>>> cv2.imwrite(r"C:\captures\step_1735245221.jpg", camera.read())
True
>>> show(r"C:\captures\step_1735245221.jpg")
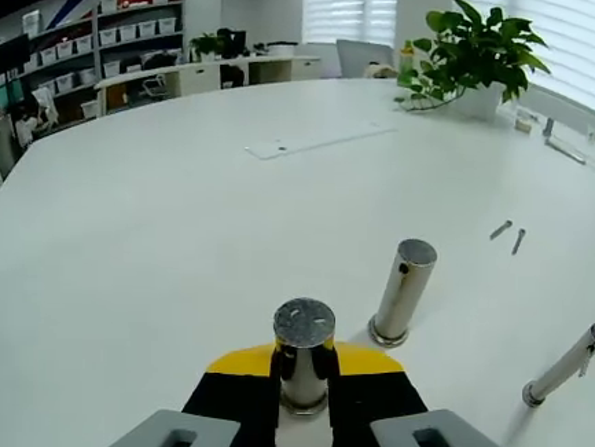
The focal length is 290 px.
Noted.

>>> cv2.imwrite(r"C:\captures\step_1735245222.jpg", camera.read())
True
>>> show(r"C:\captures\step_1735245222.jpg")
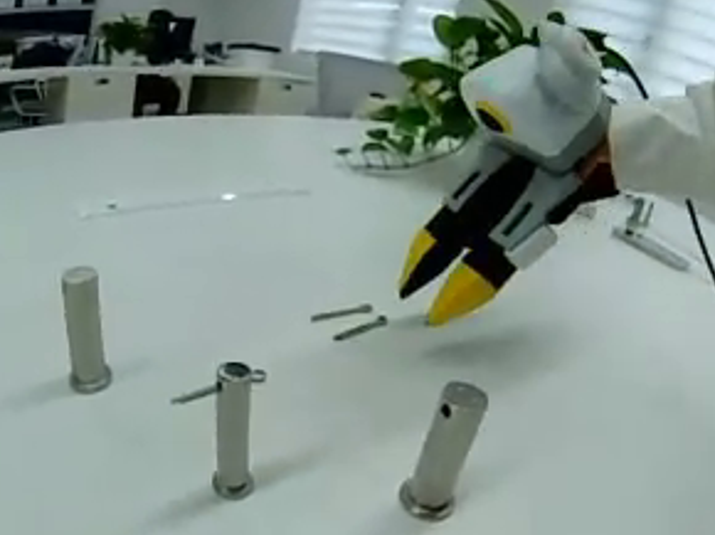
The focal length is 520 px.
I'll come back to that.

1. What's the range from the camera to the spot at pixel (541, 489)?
Roughly 24 cm
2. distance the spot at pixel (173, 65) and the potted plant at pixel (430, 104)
Roughly 278 cm
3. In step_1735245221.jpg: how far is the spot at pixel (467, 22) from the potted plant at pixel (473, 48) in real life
Roughly 9 cm
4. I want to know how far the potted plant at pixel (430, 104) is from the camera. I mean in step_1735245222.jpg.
Roughly 87 cm
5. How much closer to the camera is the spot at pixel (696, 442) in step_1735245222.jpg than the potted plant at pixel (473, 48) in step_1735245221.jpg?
26 cm
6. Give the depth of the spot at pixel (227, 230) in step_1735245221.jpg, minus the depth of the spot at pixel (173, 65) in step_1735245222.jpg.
-283 cm
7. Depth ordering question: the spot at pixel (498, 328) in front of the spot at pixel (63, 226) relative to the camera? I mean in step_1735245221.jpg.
Yes
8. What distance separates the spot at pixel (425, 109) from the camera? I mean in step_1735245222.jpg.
Roughly 86 cm
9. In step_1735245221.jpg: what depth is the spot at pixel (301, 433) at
Roughly 11 cm
